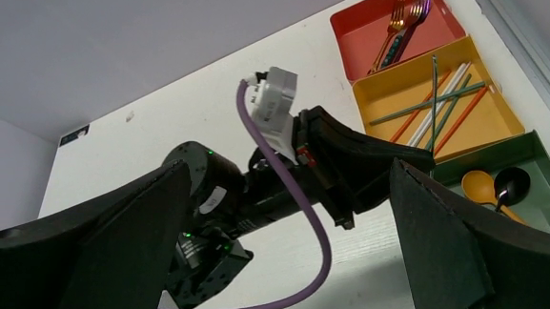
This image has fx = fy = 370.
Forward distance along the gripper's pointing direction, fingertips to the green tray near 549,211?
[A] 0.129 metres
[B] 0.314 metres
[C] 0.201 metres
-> A
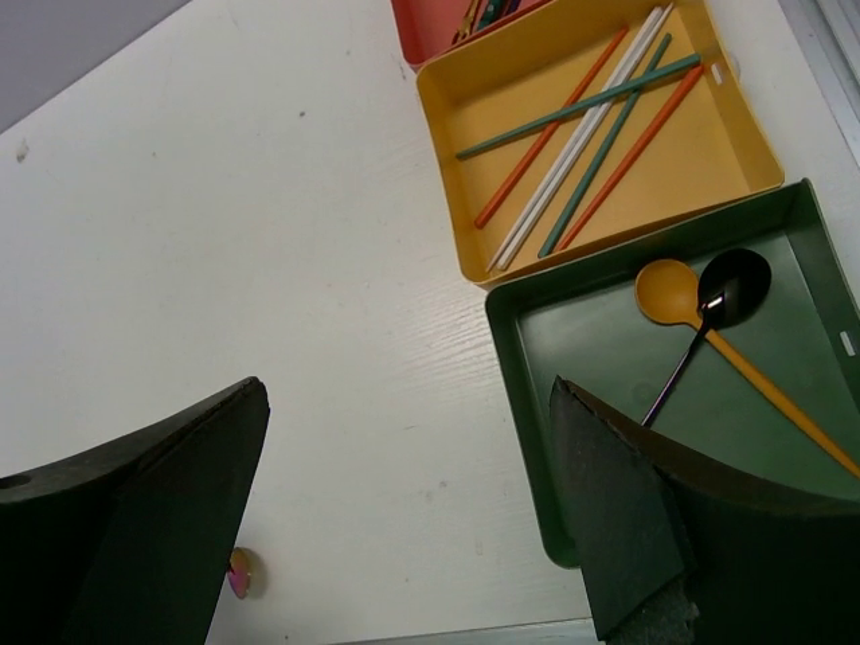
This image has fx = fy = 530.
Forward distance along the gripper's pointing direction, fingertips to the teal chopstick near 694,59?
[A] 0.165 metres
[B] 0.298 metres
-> B
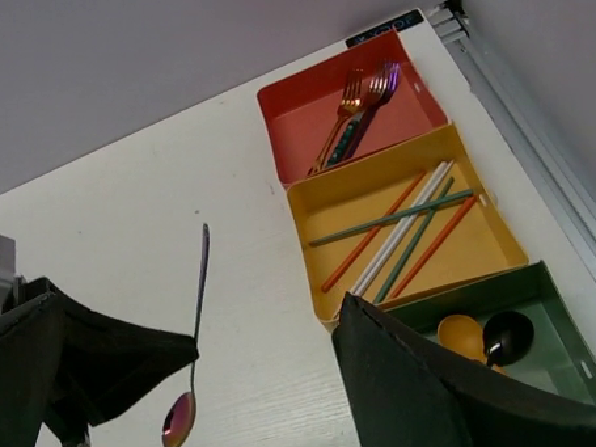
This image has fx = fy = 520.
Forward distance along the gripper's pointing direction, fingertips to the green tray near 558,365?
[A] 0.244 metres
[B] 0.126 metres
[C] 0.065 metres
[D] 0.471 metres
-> B
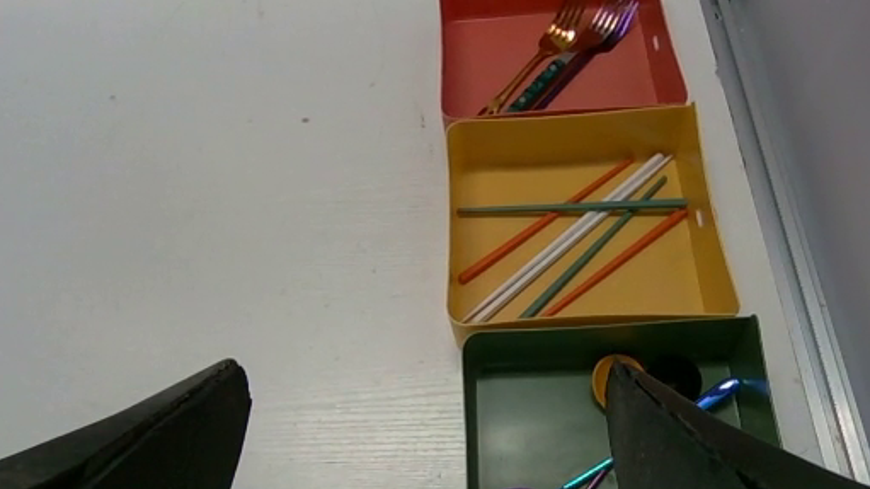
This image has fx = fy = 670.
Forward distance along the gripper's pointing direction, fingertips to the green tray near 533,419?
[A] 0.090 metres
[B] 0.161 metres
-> B
